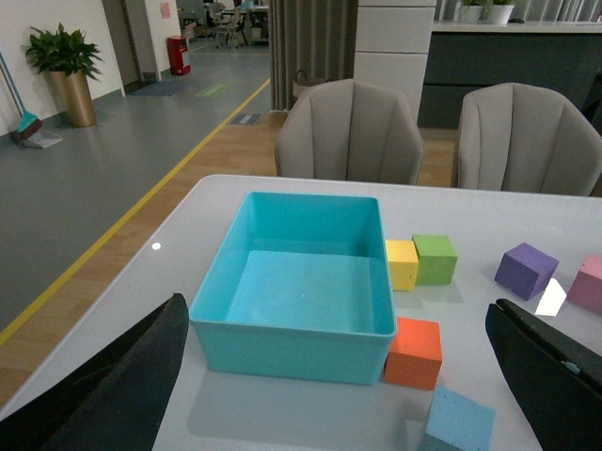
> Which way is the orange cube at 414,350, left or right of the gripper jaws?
right
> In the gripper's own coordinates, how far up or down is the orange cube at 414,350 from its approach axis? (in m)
0.26 m down
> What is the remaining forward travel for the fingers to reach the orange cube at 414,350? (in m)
about 0.22 m
